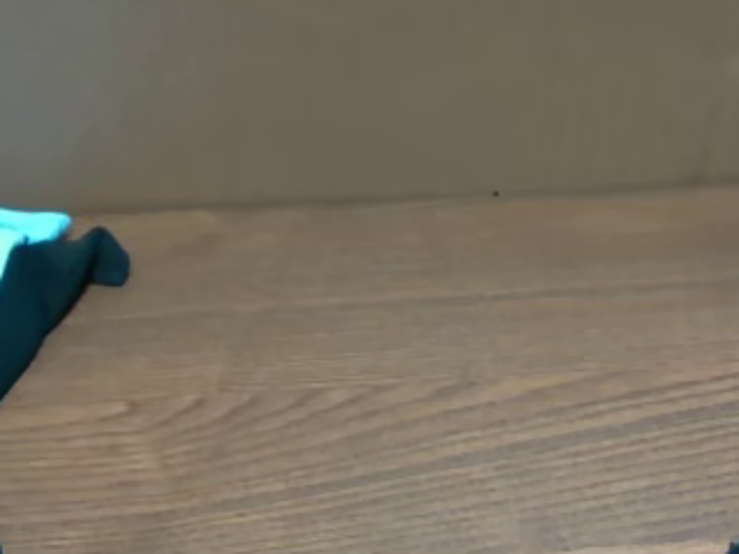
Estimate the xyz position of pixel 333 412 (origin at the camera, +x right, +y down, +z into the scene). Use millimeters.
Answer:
(-19, 70, 386)

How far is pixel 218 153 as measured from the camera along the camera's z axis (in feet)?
1.946

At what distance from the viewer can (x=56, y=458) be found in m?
0.356

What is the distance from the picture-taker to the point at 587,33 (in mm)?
566

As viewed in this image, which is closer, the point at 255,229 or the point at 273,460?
the point at 273,460

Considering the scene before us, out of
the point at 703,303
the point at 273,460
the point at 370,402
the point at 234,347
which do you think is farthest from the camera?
the point at 703,303

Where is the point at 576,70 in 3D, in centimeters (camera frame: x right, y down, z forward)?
(15.8, -15.8, 58.2)

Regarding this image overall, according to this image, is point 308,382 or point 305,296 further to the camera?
point 305,296

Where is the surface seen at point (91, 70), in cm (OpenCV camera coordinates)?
(-20.3, -15.0, 54.8)

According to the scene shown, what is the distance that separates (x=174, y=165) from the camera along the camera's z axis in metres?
0.595

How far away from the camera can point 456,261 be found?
1.735ft

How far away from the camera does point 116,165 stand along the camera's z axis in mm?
591

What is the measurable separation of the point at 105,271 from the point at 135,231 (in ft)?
0.266

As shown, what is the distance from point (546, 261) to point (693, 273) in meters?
0.098

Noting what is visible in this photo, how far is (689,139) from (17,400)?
53.9cm

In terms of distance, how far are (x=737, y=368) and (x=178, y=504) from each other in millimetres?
305

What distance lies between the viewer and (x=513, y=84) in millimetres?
582

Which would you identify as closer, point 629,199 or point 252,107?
point 252,107

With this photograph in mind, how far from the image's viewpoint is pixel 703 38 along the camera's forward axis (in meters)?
0.577

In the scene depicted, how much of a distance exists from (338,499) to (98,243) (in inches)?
10.95

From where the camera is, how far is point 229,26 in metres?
0.538

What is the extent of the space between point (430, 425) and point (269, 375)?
0.318 ft

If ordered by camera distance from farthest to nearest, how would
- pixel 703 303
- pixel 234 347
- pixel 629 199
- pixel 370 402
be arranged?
1. pixel 629 199
2. pixel 703 303
3. pixel 234 347
4. pixel 370 402
